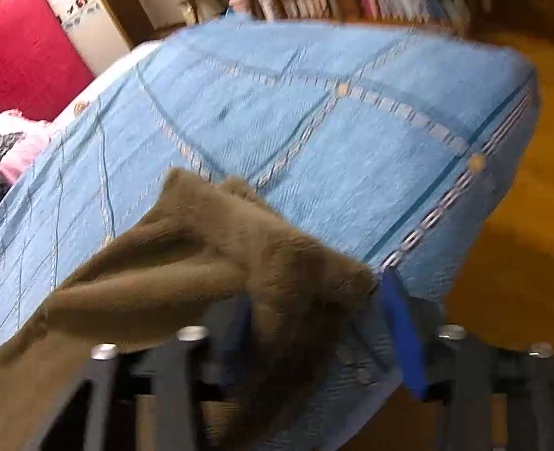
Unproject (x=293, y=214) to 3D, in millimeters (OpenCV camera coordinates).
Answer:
(10, -7, 199)

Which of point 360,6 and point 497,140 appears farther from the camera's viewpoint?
point 360,6

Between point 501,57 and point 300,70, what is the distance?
0.667ft

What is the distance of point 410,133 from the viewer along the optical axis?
0.578ft

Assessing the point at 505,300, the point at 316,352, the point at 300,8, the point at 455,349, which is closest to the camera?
the point at 455,349

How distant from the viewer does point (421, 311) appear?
0.272 ft

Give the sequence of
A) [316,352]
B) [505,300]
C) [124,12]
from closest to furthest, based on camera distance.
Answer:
[316,352] < [505,300] < [124,12]

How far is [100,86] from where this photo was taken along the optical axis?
1781mm

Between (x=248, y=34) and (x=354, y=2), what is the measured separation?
1.669m

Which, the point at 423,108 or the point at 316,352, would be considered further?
the point at 423,108

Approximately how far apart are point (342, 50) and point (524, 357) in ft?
0.996

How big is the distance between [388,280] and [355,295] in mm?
22

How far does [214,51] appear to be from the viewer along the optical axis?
502 millimetres

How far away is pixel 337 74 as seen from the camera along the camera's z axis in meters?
0.250

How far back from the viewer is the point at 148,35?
15.576 ft

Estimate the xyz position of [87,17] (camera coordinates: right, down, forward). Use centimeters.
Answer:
(-239.7, -234.5, 252.5)

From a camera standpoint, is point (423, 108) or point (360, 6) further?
point (360, 6)

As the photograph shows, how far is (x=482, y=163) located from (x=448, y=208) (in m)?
0.038

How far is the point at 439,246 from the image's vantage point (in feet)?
0.460

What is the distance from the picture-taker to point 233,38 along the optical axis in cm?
51.5

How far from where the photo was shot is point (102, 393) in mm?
57

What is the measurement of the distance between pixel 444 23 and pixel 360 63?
5.498 ft

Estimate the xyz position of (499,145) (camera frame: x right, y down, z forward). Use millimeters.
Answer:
(134, -46, 147)
